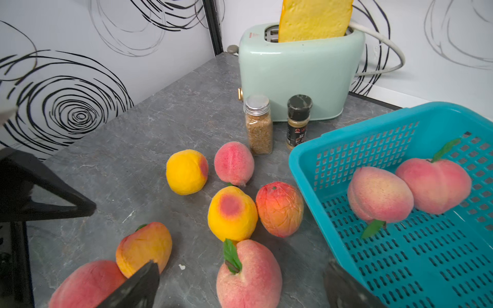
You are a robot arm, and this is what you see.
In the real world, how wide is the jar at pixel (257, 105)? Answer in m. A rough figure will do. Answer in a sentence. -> The jar at pixel (257, 105) is roughly 0.05 m across.
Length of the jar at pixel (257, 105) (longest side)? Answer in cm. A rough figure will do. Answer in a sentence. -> The maximum extent of the jar at pixel (257, 105) is roughly 11 cm.
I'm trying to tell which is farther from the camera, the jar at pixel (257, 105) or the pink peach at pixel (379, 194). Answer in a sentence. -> Between the jar at pixel (257, 105) and the pink peach at pixel (379, 194), the object deeper in the scene is the jar.
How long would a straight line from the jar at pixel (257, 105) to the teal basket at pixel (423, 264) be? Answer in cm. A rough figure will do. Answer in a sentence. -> Measured in 3D, the distance from the jar at pixel (257, 105) to the teal basket at pixel (423, 264) is 31 cm.
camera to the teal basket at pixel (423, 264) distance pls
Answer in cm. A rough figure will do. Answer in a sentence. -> The z-distance from the camera to the teal basket at pixel (423, 264) is 23 cm.
